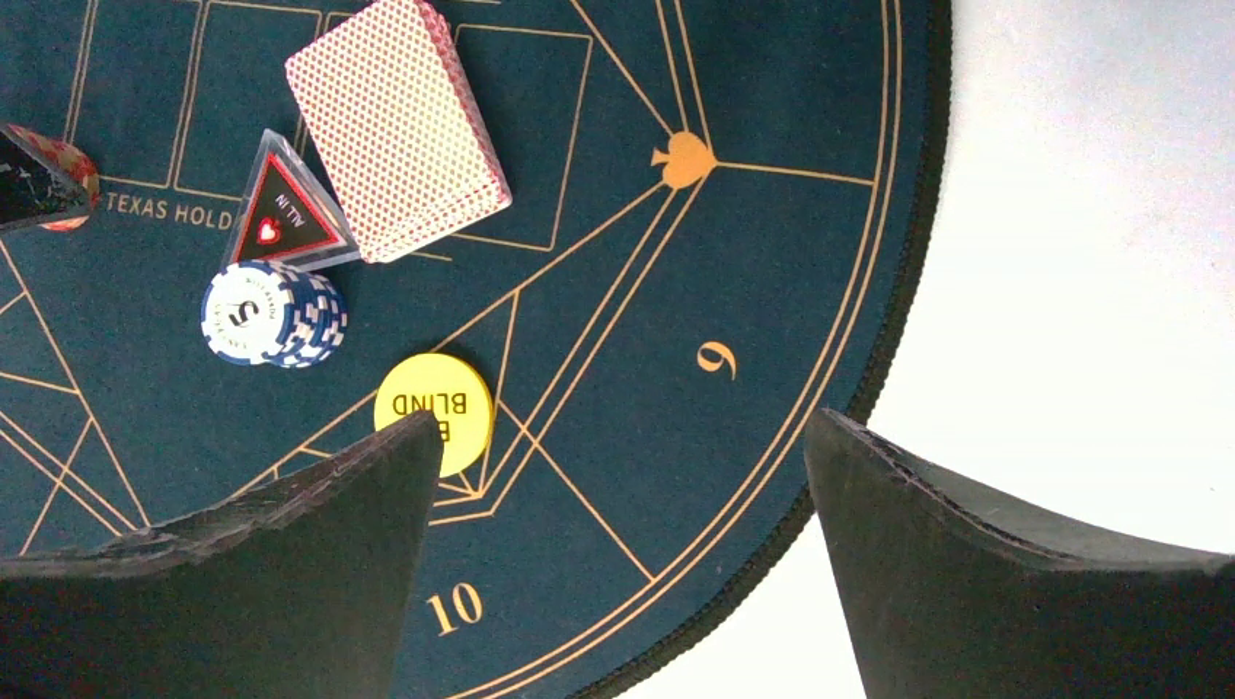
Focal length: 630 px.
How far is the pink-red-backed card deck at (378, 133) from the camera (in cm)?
25.9
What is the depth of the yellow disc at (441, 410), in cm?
26.6
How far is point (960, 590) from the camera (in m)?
0.08
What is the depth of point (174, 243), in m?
0.28
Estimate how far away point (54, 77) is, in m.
0.30
